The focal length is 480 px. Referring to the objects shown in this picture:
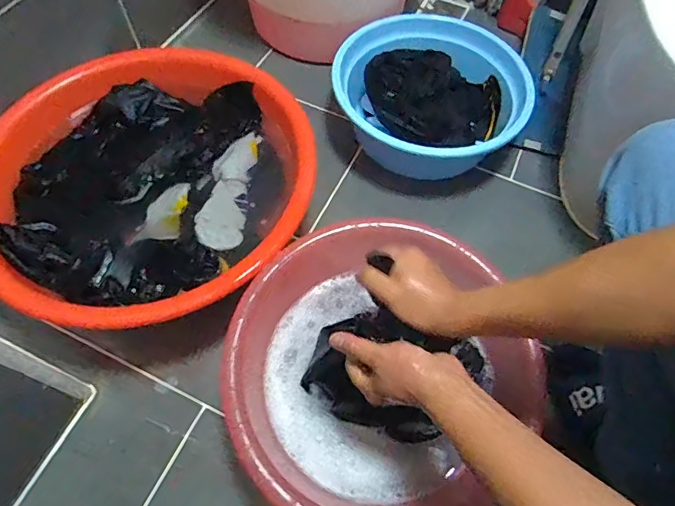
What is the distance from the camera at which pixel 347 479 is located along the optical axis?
644mm

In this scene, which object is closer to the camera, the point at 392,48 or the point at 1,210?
the point at 1,210

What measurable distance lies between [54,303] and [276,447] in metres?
0.34

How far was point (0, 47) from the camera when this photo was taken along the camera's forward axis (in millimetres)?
786

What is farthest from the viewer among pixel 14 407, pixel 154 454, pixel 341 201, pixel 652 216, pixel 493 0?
pixel 493 0

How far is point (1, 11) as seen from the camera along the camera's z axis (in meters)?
0.77

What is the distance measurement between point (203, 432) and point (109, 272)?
10.43 inches

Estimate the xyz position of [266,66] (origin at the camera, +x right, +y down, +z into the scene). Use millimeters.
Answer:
(-168, -442, 1112)

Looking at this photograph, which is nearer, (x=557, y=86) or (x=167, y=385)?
(x=167, y=385)

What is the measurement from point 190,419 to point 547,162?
81.6 centimetres

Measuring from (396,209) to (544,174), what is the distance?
12.86 inches

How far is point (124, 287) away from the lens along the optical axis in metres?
0.69

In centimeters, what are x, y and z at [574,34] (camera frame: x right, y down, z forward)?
(49.2, -45.4, 94.2)

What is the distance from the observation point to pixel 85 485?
2.279ft

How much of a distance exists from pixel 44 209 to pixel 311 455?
1.750ft

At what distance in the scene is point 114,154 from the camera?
813mm

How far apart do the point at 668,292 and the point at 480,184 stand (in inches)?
23.69

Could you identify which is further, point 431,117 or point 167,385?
point 431,117

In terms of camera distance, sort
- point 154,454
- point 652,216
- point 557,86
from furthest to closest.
point 557,86, point 154,454, point 652,216

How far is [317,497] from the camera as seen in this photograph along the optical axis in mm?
627

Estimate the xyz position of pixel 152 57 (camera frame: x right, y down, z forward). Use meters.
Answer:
(-0.330, -0.351, 0.849)

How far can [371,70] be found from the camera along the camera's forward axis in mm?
902

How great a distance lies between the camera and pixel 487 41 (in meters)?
0.96
